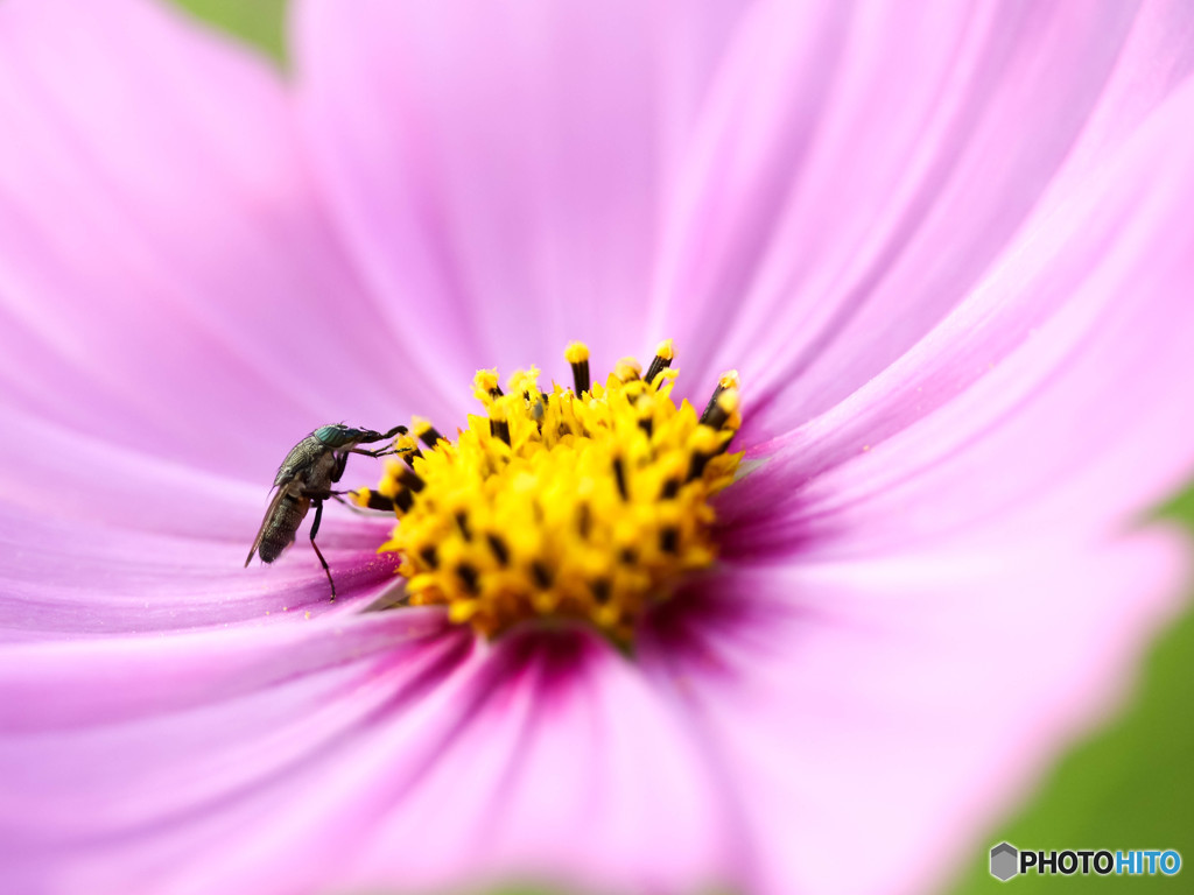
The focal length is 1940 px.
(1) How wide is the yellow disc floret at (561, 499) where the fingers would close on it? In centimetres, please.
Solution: 1.3 cm
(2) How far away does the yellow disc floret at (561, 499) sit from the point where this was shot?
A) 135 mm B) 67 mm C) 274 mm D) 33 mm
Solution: B
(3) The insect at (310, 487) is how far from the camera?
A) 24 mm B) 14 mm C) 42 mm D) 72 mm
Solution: D
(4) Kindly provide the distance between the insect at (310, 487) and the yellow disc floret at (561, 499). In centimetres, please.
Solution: 1.1 cm
